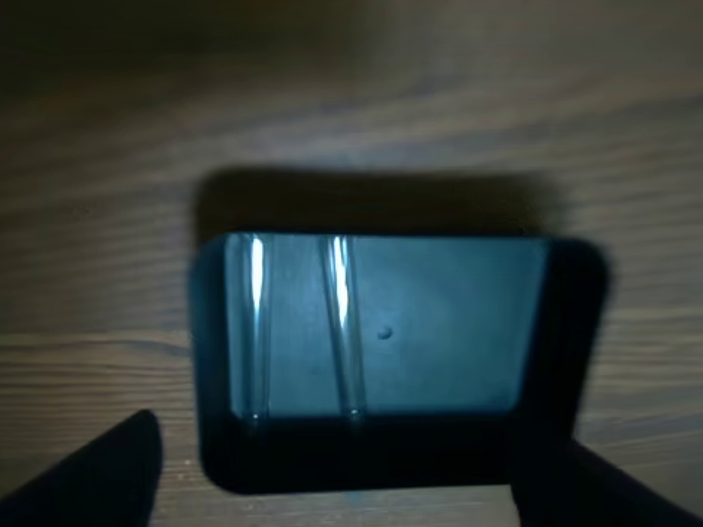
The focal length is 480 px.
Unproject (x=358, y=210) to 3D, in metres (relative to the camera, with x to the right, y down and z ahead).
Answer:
(0.003, -0.025, 0.227)

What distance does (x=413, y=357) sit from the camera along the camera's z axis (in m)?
0.256

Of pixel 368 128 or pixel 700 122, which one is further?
pixel 700 122

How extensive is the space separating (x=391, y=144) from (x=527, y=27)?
78 mm

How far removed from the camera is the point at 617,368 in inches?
11.05

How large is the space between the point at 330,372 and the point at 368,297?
0.151 ft

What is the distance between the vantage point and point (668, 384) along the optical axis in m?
0.290

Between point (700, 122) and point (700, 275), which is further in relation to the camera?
point (700, 275)

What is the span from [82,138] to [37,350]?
10.9cm

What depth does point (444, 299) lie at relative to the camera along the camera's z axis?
0.813ft

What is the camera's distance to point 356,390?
25.7cm

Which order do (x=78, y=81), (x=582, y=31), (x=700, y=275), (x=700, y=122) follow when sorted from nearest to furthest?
(x=78, y=81) → (x=582, y=31) → (x=700, y=122) → (x=700, y=275)

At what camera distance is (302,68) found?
205 mm

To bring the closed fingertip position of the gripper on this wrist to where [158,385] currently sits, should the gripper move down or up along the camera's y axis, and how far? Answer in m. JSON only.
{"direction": "down", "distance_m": 0.028}

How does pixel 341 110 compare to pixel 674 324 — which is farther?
pixel 674 324

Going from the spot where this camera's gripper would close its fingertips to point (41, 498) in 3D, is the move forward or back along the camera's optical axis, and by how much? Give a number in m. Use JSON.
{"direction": "back", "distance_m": 0.034}

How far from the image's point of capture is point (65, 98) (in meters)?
0.194

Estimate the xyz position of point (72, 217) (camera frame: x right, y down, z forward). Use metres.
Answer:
(-0.127, -0.021, 0.210)

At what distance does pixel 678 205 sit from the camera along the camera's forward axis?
0.252 metres

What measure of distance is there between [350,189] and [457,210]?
0.177ft

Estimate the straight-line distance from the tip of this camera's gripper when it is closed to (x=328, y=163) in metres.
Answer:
0.147

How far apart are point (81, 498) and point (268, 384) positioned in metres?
0.181

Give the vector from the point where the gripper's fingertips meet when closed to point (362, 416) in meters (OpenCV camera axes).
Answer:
(0.010, 0.049, 0.166)

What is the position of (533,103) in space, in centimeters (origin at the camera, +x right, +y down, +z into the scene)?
(8.5, -7.5, 22.4)

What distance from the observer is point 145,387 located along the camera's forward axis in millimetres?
242

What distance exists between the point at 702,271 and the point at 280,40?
25.3 cm

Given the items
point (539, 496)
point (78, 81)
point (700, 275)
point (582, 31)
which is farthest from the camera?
point (700, 275)
